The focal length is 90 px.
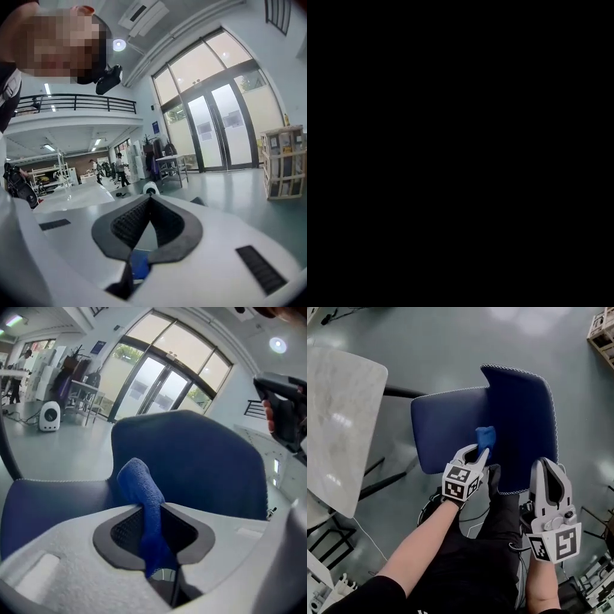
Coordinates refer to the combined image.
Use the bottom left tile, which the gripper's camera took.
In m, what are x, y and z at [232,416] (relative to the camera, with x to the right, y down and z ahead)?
(2.739, -1.504, 2.343)

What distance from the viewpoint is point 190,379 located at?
6.619 ft

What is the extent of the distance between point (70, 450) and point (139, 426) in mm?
1116

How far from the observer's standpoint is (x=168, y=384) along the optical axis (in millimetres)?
2115

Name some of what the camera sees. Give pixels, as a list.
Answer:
- cloth (143, 496)

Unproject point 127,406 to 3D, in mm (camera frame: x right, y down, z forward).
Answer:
(-741, -1556, 2330)

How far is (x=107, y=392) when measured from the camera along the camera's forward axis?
205.9cm

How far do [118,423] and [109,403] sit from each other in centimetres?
277.3

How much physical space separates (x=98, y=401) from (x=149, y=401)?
1.498m

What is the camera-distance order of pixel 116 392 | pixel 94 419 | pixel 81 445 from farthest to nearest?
pixel 116 392
pixel 94 419
pixel 81 445

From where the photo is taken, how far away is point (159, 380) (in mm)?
2030

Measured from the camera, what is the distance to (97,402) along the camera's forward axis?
2.107 metres

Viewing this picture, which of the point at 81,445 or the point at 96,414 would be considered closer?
the point at 81,445

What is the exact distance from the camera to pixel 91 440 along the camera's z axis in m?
1.255

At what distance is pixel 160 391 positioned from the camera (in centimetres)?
220.7

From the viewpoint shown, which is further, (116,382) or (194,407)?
(194,407)

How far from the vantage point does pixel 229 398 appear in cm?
205.2

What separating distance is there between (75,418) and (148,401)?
1.911m
